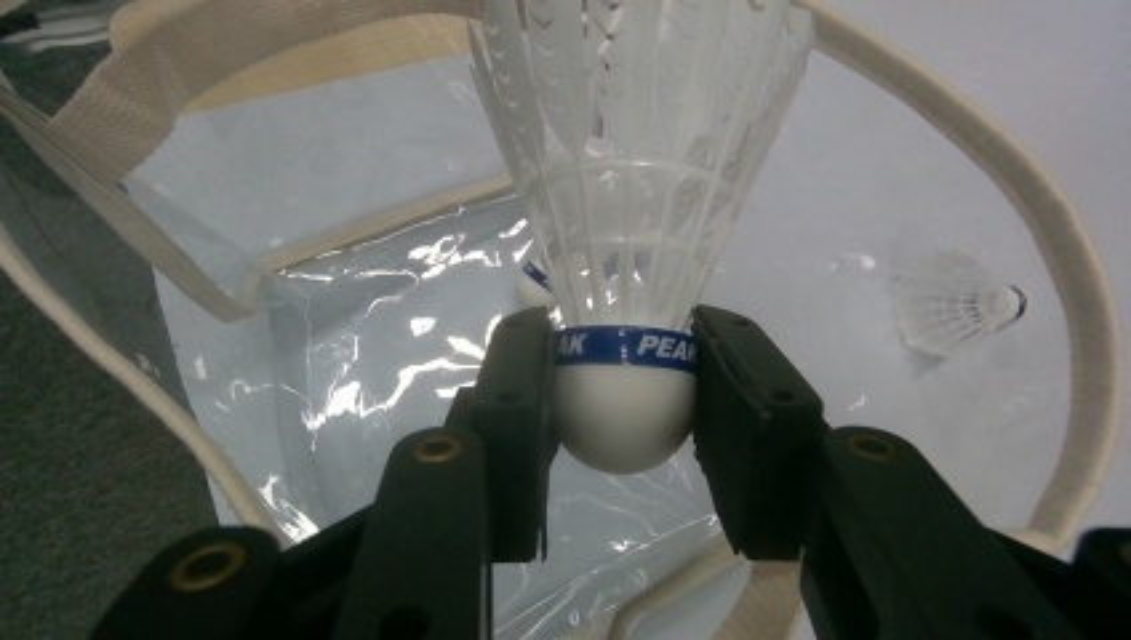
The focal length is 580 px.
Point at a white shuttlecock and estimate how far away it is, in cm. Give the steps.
Pixel: (956, 308)
Endpoints: (932, 255), (976, 340)
Span in pixels = sqrt((976 - 932)^2 + (340 - 255)^2) = 96 px
True span ≈ 6.1 cm
Distance from the camera = focal length * true span / span in pixels = 580 * 6.1 / 96 = 36.9 cm
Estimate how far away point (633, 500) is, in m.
0.315
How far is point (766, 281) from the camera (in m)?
0.354
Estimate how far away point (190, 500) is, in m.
0.943
